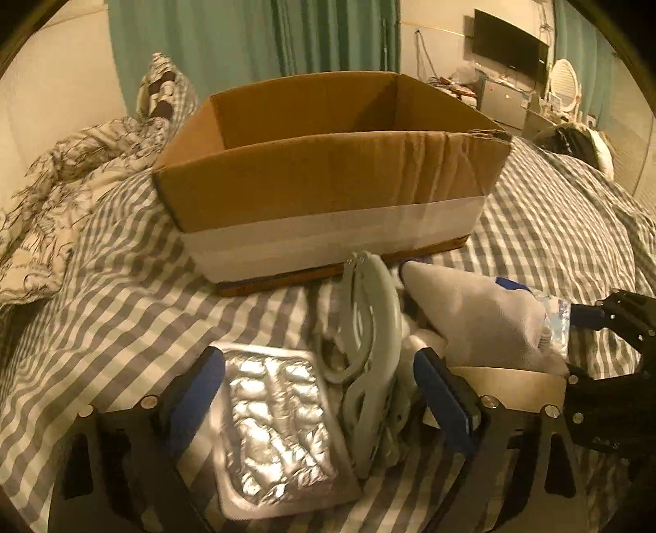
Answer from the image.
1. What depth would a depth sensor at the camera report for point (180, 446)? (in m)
0.061 meters
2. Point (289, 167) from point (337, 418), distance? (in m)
0.129 meters
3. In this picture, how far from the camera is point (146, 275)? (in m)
0.162 meters
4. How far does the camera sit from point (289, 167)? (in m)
0.104 meters
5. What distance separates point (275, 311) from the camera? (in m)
0.169 meters
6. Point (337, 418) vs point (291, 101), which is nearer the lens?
Point (337, 418)
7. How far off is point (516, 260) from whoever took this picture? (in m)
0.178 meters
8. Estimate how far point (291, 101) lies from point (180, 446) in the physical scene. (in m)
0.293 meters
